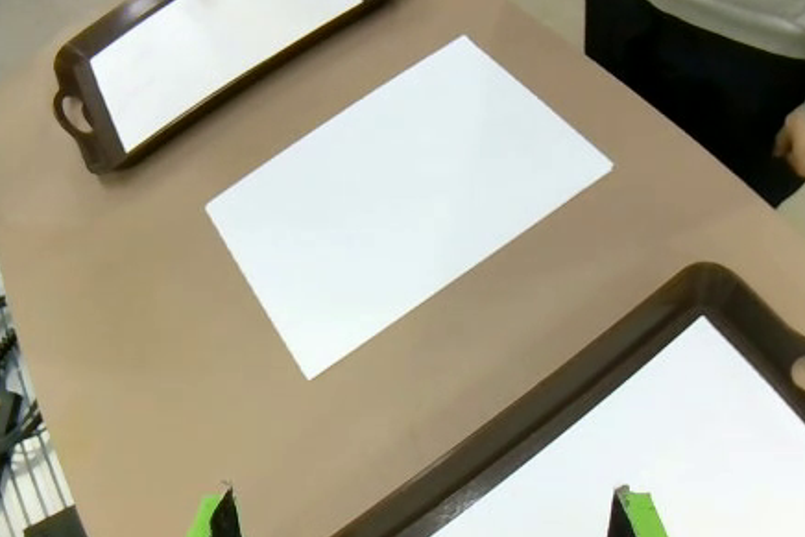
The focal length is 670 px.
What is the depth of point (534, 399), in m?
0.436
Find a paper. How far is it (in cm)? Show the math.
Pixel: (449, 161)
Edges: (257, 292), (539, 99)
Span in the image = √((539 - 257)² + (292 - 99)²) = 342 px
Actual span ≈ 29.6 cm
Depth = focal length · actual span / span in the image = 670 · 29.6 / 342 = 58.0 cm
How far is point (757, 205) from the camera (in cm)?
48.2
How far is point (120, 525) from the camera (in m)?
0.475
